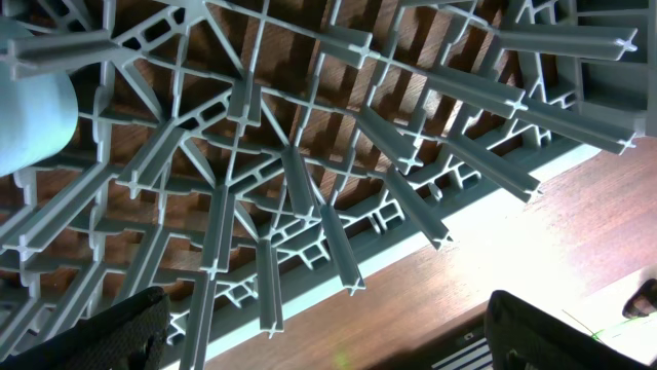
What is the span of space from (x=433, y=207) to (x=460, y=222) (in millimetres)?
23

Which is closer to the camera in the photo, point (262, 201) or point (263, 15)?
point (263, 15)

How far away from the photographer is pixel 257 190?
237mm

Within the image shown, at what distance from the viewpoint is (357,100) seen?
0.740 ft

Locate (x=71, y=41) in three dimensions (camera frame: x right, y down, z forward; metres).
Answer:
(-0.107, -0.060, 0.138)

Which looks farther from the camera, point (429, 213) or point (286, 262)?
point (286, 262)

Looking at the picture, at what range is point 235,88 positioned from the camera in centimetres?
17.8

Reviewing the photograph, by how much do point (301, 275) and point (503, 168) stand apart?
0.17 metres

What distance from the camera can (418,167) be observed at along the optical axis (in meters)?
0.26

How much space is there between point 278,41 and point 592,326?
226.6 cm

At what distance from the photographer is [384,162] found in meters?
0.25

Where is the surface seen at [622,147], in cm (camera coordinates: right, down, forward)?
(15.1, -1.9, 16.7)

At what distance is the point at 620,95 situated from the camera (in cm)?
21.9

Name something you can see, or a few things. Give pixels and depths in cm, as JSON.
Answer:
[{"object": "dishwasher rack", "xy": [287, 176], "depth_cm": 18.8}]

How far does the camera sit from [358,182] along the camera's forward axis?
255mm

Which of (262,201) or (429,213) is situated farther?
(262,201)

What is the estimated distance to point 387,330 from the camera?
345 millimetres

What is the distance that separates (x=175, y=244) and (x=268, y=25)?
16.7cm
